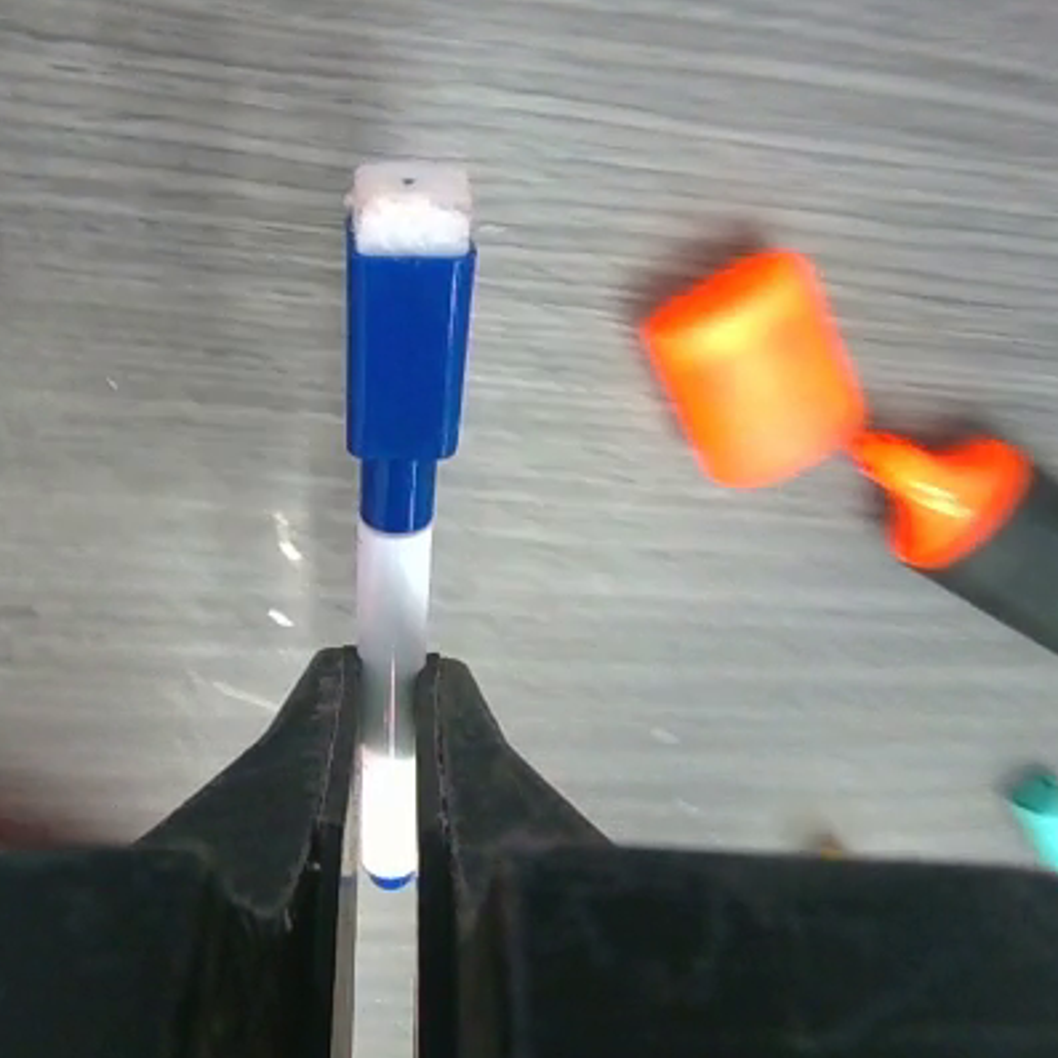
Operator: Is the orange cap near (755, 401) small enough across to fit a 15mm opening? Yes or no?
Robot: no
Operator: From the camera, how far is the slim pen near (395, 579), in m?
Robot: I'd say 0.125m.
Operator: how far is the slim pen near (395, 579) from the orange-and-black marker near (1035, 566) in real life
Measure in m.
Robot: 0.134m
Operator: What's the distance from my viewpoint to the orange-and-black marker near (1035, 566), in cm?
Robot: That's 19.0cm.
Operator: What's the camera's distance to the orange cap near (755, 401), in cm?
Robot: It's about 16.6cm away.
